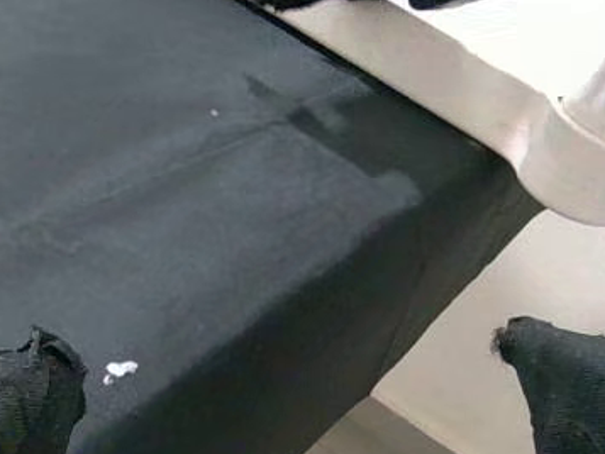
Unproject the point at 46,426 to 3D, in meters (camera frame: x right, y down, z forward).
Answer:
(-0.033, 0.026, 0.086)

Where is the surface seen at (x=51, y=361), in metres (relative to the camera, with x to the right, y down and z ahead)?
(-0.035, 0.019, 0.093)

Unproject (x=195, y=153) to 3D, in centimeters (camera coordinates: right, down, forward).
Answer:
(-4.7, -3.2, 30.0)

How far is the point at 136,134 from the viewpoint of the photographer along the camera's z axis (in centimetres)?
29.7

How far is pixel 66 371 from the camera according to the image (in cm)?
9.8

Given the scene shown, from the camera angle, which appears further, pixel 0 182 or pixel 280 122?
pixel 280 122

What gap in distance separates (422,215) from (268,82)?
0.11m

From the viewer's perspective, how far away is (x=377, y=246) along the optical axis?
0.30 metres

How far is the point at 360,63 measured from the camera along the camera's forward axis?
41.0 cm

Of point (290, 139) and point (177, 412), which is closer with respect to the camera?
point (177, 412)

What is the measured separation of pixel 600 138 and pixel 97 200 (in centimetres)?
24.0

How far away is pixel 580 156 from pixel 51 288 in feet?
0.86

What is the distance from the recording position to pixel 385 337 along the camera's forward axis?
13.56 inches

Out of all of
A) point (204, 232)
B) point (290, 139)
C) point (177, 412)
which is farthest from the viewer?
point (290, 139)

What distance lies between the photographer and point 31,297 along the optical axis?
21.4cm

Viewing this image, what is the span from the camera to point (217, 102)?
1.105ft

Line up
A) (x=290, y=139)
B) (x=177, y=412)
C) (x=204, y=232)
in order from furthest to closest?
1. (x=290, y=139)
2. (x=204, y=232)
3. (x=177, y=412)

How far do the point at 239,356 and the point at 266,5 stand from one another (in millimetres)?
258

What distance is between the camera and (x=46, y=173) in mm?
260

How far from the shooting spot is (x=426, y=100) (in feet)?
1.30

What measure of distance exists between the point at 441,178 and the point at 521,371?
25.1cm

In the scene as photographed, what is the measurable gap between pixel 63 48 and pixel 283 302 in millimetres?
179

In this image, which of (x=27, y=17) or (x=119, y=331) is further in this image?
(x=27, y=17)
